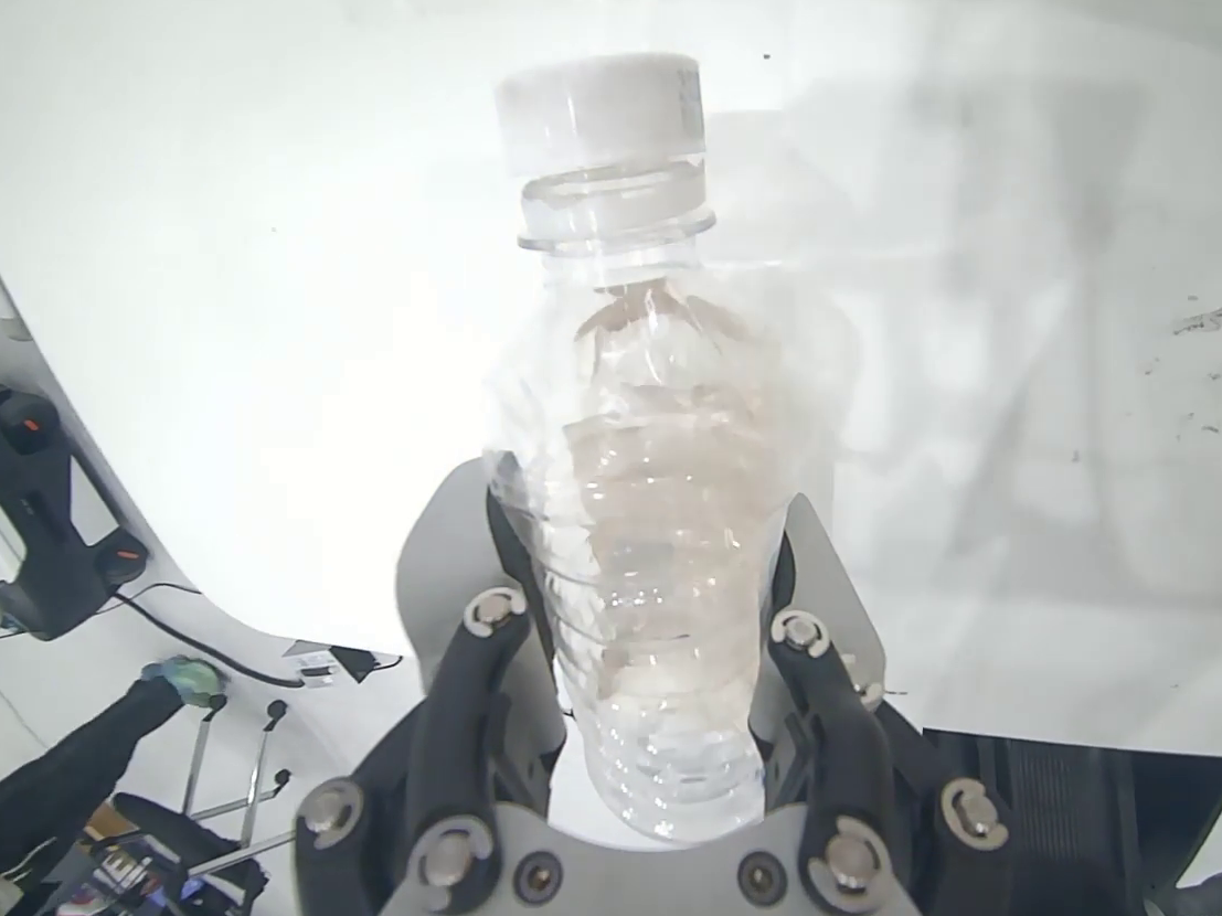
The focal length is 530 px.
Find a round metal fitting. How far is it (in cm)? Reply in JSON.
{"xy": [491, 608], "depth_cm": 9.3}
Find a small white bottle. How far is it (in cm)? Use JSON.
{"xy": [638, 470], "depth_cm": 9.3}
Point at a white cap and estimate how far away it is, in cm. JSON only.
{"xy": [604, 110], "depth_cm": 7.6}
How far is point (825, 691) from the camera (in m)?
0.084
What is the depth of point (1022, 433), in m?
0.133
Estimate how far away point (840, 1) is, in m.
0.101
